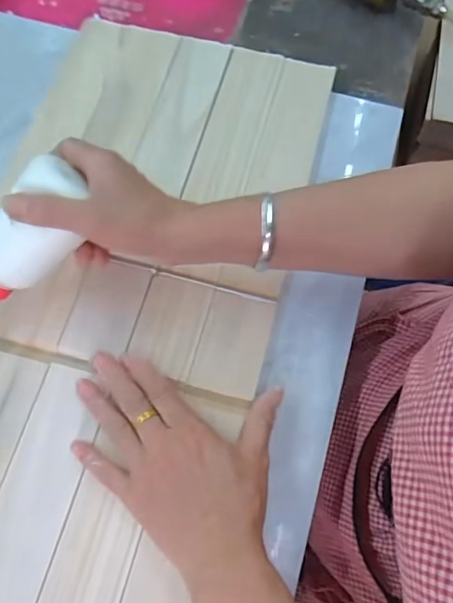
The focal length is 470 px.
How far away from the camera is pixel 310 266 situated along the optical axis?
356 millimetres

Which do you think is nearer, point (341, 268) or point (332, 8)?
point (341, 268)

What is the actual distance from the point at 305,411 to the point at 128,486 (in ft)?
0.483

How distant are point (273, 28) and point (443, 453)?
0.526m

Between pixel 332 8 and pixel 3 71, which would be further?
pixel 332 8

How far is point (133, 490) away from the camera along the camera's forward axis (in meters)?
0.337

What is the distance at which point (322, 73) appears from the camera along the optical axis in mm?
509

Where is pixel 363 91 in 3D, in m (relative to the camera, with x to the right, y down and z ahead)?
(0.151, -0.231, 0.512)

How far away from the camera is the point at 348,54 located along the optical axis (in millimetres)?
522

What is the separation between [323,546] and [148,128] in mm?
434

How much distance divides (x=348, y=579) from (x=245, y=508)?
144 mm

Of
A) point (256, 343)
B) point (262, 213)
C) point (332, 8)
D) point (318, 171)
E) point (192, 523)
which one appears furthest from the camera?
point (332, 8)

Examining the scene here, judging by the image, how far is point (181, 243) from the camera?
0.341m

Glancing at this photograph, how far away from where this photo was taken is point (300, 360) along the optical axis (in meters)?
0.390

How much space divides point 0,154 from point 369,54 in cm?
41.6

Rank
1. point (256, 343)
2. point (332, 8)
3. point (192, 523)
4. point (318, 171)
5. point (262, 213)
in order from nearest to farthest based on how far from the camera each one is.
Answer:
point (192, 523)
point (262, 213)
point (256, 343)
point (318, 171)
point (332, 8)

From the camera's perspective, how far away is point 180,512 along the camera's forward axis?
1.029ft

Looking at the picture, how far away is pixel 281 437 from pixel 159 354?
0.404ft

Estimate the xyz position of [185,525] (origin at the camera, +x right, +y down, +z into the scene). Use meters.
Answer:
(-0.027, 0.149, 0.310)

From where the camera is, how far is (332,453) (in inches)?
16.37

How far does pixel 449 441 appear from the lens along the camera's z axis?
191 mm

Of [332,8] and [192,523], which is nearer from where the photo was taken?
[192,523]

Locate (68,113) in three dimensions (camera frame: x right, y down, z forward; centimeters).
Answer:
(-16.2, -19.3, 47.9)
